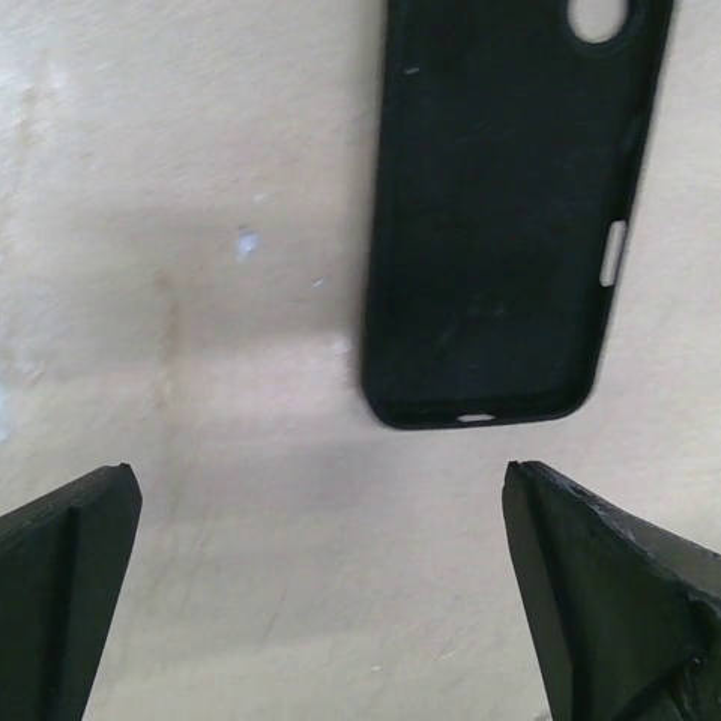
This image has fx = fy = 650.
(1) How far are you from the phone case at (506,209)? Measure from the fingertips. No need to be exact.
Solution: 4 inches
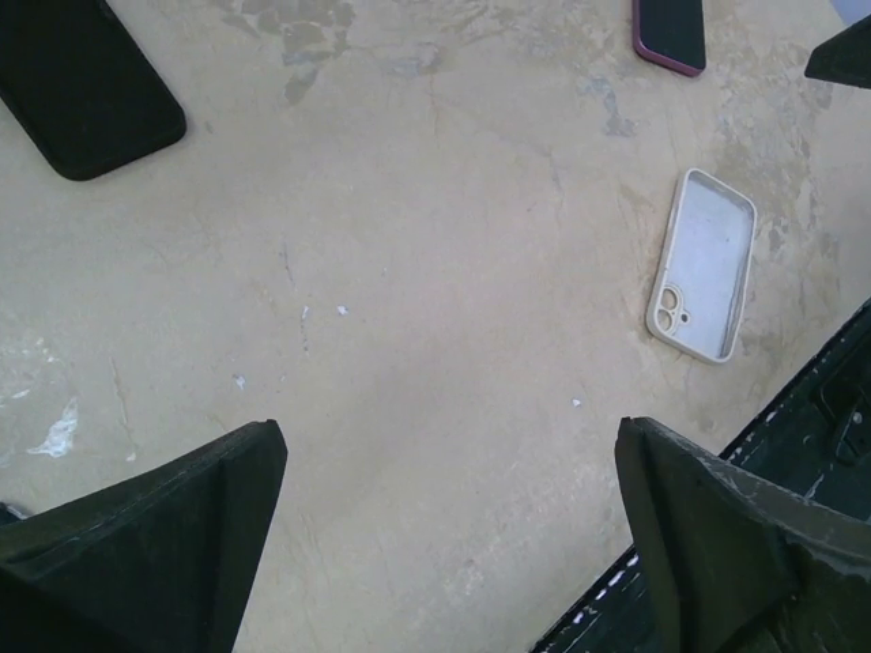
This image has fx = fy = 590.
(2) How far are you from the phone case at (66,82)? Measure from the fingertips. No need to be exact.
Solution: 13 inches
